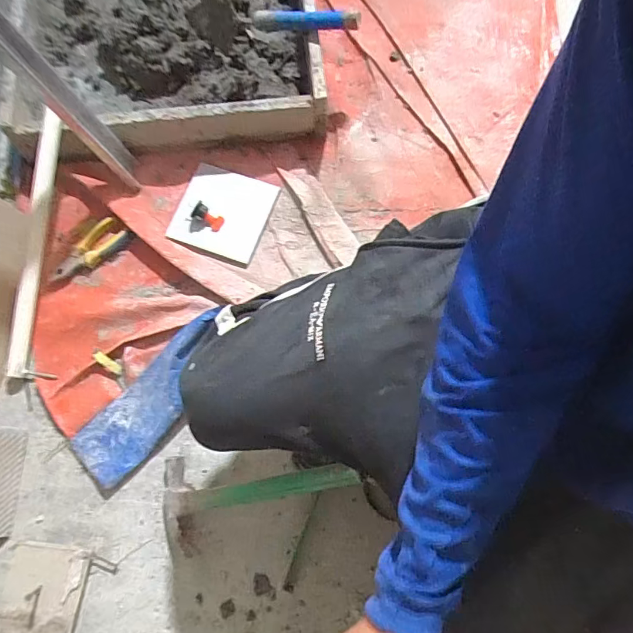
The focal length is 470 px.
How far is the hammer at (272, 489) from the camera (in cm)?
58.4
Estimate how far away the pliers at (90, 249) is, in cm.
74.6
